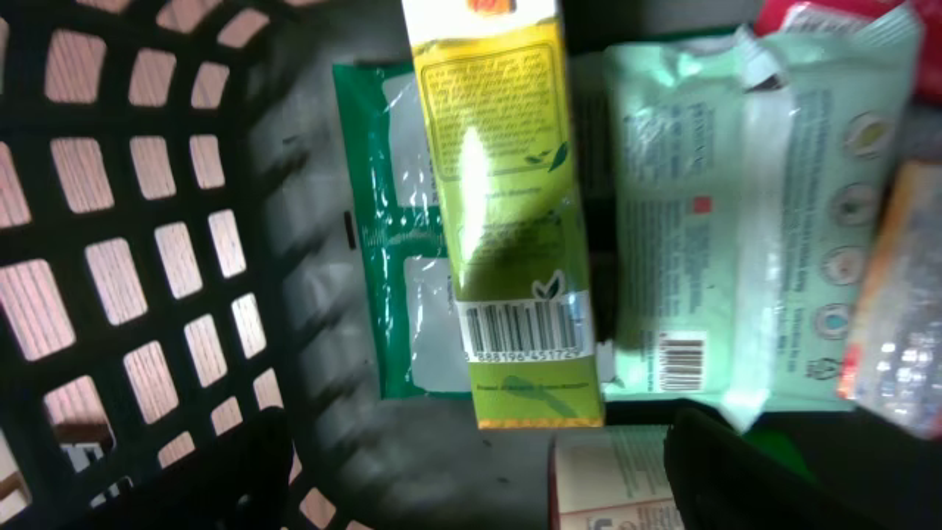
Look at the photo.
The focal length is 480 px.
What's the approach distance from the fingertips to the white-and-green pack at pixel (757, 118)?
around 69 mm
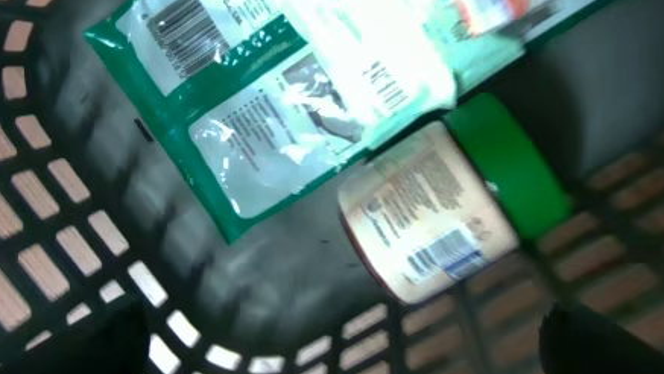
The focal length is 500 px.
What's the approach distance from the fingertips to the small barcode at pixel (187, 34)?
around 191 mm
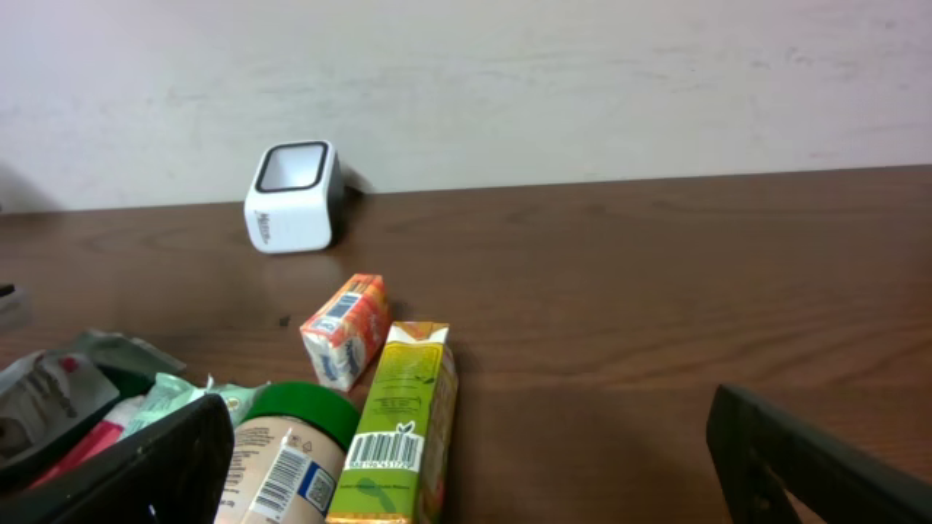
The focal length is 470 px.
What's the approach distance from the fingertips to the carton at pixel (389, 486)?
around 72 mm
